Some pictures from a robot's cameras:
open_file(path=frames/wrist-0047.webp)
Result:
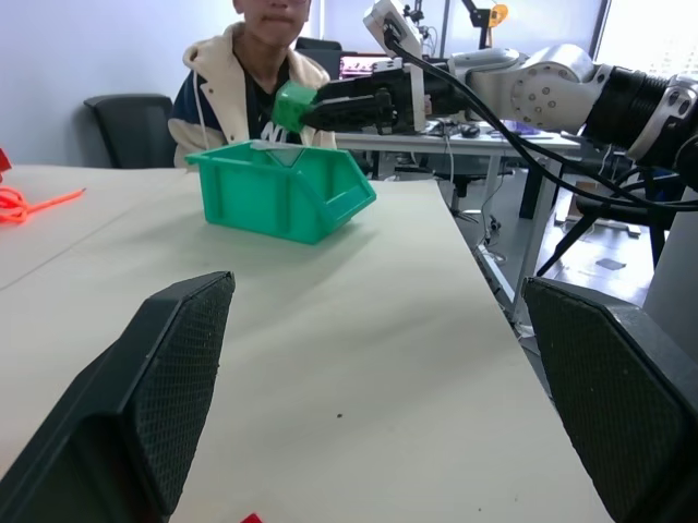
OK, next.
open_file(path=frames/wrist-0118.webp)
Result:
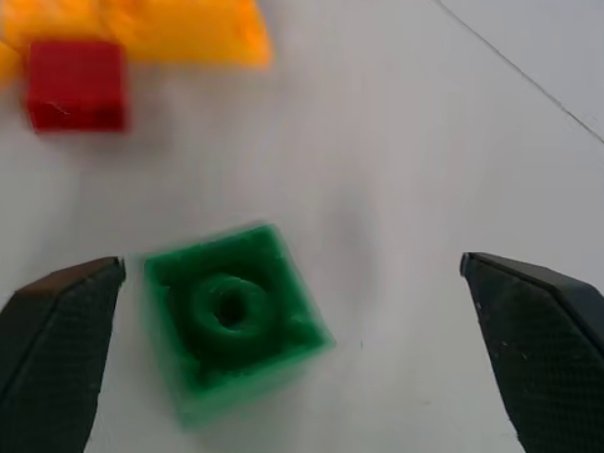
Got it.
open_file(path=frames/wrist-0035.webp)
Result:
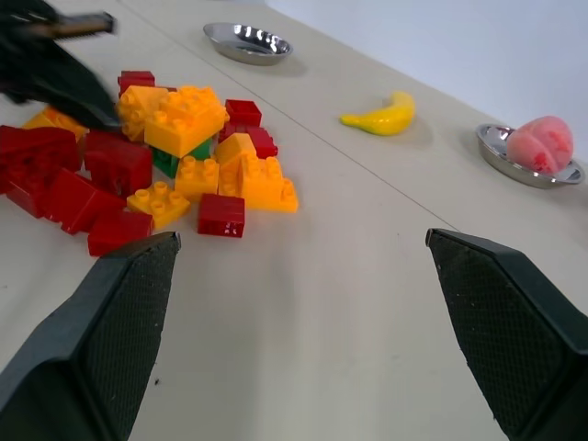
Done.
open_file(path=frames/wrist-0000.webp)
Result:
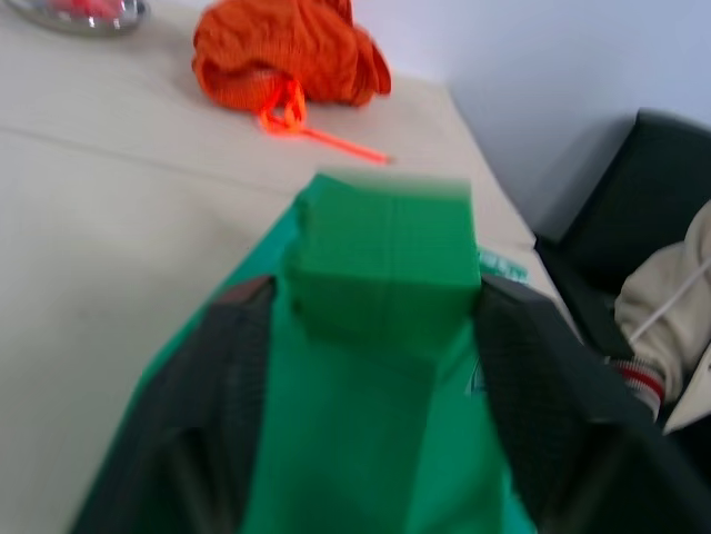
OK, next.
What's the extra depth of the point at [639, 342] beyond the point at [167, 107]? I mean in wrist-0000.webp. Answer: 264mm
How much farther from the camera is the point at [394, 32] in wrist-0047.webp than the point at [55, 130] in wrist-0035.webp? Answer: 85mm
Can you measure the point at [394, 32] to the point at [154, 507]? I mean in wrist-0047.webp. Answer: 350mm
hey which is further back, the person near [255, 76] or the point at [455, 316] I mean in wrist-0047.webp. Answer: the person near [255, 76]
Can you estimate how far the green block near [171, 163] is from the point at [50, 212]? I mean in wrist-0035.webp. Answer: 89mm
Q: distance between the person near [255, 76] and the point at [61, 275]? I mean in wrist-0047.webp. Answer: 631mm
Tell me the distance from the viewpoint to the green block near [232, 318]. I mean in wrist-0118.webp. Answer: 125mm
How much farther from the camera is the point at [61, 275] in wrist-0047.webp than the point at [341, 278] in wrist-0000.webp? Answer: 267mm
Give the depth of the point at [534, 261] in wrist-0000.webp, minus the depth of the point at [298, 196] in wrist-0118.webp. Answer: 224mm
